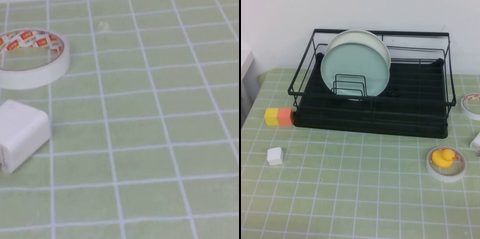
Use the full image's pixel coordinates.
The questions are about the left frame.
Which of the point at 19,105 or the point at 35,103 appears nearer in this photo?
the point at 19,105

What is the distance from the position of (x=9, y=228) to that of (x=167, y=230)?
0.337 feet

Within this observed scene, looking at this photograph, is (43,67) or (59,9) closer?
(43,67)

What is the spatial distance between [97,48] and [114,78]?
0.191 ft

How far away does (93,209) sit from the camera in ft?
1.227

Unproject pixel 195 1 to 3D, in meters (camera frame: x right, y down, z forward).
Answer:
(0.080, -0.126, 0.631)

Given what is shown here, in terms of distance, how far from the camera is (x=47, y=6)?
63.1 centimetres

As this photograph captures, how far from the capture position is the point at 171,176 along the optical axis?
40.1cm

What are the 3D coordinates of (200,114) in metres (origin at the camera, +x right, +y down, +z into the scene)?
(0.065, -0.004, 0.462)

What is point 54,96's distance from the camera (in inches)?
19.09

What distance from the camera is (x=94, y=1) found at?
0.637 meters

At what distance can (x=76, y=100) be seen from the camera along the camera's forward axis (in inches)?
18.87

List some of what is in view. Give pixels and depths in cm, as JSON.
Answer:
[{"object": "white plug-in charger", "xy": [7, 137], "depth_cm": 39.7}]

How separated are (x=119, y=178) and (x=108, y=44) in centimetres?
19.6

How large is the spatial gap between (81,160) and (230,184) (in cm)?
10.7

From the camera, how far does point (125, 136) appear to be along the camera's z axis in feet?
1.440

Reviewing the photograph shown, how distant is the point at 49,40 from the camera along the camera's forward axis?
54.6 centimetres

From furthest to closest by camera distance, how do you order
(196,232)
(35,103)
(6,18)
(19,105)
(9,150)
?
1. (6,18)
2. (35,103)
3. (19,105)
4. (9,150)
5. (196,232)
